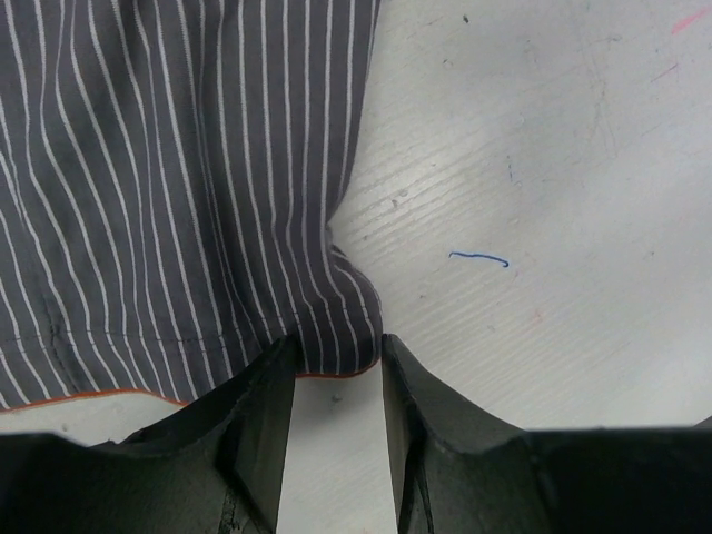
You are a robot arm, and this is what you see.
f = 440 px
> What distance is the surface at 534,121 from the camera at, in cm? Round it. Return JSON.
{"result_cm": 15}
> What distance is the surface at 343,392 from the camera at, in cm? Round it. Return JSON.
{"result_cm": 16}
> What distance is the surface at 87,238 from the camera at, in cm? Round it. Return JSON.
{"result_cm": 13}
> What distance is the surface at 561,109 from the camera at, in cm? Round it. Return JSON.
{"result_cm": 15}
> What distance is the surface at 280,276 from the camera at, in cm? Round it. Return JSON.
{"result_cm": 14}
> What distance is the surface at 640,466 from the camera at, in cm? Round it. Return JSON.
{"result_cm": 3}
